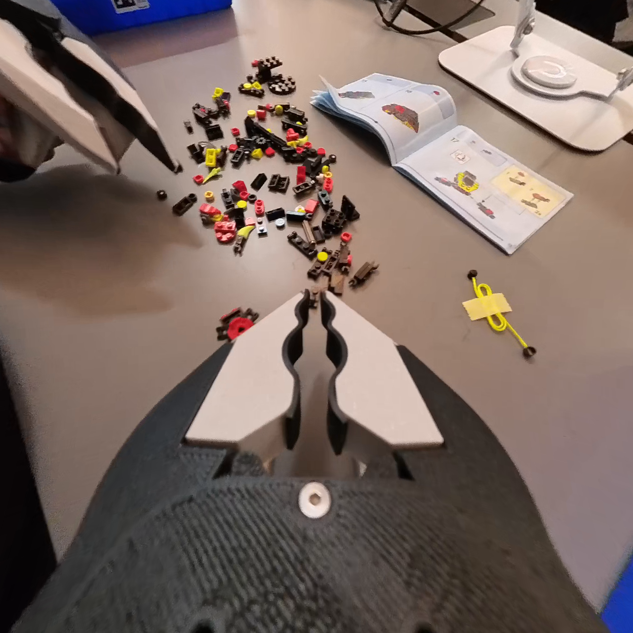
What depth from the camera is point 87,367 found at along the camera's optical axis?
175mm

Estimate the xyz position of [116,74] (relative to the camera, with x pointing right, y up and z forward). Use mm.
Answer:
(-142, 172, 188)

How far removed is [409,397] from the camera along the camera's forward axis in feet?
0.25

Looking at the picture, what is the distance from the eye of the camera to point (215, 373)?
0.08 metres

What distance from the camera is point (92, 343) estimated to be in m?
0.18

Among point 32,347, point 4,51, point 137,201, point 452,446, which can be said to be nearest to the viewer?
point 452,446

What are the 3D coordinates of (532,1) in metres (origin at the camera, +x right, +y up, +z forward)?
(0.252, 0.367, 0.310)

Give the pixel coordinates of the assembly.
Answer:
[236, 327]

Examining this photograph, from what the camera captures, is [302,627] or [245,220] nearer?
[302,627]

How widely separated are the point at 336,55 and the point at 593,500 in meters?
0.49

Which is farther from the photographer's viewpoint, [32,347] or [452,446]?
[32,347]

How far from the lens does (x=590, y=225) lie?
0.779ft

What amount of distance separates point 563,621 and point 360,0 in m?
0.63

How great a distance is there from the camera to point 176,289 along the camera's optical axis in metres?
0.20

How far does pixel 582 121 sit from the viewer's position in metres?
0.29

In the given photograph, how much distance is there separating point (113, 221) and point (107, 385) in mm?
140

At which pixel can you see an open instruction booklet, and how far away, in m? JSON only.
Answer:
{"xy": [445, 154], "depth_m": 0.263}

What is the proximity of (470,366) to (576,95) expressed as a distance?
376mm

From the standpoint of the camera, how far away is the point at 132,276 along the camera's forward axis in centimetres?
20.3
